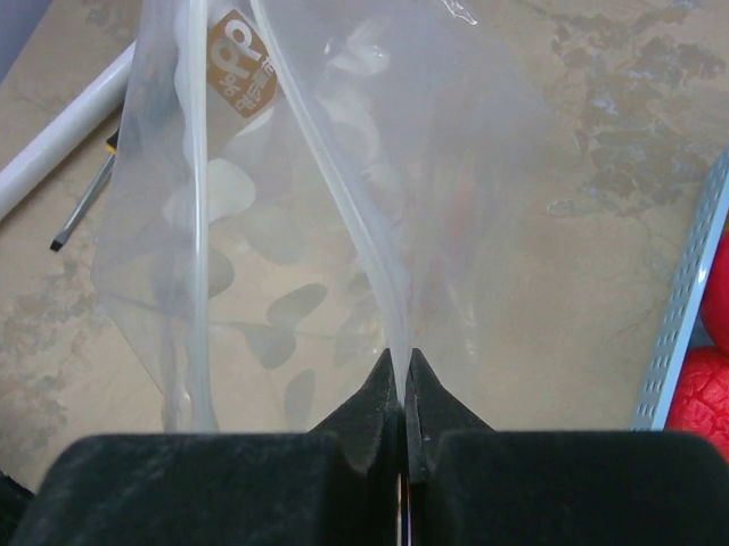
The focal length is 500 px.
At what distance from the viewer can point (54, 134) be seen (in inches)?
17.65

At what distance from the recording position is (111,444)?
35 millimetres

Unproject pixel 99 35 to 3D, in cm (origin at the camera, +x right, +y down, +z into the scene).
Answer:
(-25.3, -22.8, 49.9)

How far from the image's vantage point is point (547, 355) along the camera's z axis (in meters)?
0.330

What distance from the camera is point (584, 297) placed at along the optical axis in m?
0.332

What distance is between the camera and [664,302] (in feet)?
1.044

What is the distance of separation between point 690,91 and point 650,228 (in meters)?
0.111

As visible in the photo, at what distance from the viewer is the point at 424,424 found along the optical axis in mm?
87

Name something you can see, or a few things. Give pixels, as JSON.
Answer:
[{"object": "zipper", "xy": [338, 193]}, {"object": "small brown label", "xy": [239, 46]}]

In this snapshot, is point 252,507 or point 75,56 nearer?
point 252,507

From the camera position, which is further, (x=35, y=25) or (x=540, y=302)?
(x=35, y=25)

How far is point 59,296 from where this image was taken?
0.442m

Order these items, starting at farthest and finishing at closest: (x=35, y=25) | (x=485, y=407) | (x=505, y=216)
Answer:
(x=35, y=25) → (x=505, y=216) → (x=485, y=407)

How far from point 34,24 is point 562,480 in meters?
0.664

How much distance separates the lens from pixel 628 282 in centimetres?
32.7

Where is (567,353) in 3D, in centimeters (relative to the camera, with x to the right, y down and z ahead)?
(13.9, 5.5, 32.7)

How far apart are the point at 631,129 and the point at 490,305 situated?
0.168 meters

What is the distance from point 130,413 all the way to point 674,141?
46.1 centimetres
